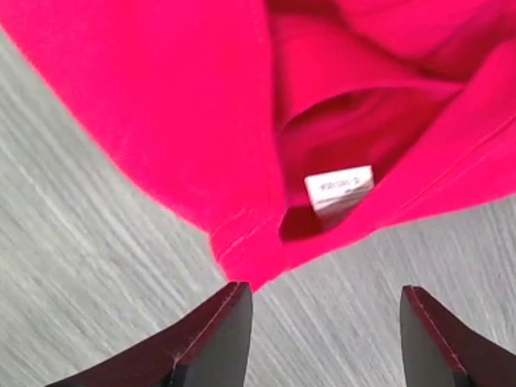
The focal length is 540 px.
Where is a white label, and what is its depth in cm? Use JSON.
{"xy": [338, 190], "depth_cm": 20.6}
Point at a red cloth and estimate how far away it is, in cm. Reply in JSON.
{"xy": [464, 47], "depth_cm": 18.0}
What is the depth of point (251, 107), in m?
0.174
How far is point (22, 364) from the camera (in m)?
0.248
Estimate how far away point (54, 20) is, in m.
0.162
